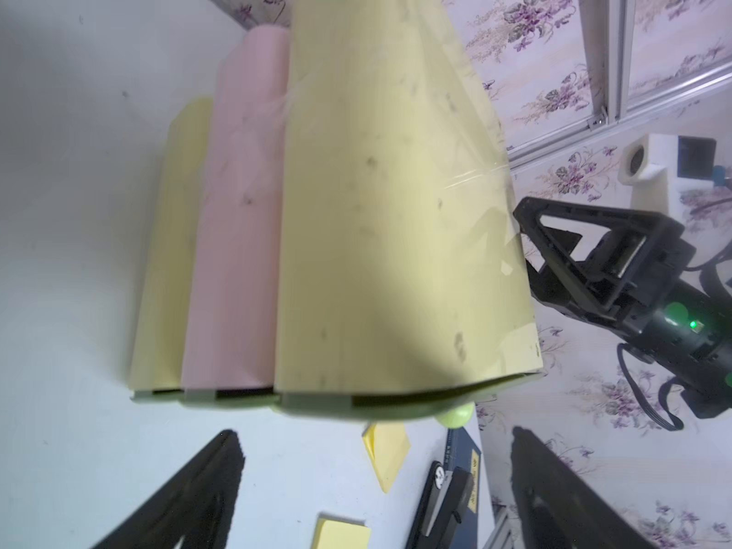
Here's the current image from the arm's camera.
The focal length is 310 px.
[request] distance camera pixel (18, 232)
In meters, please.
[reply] 0.195 meters
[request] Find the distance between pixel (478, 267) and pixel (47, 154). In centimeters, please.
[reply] 27.7 centimeters
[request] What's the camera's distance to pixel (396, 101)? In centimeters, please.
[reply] 11.1 centimeters
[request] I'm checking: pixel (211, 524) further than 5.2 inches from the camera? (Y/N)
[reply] N
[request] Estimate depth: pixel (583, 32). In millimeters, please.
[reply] 463 millimeters
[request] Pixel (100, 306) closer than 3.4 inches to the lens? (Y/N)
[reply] N
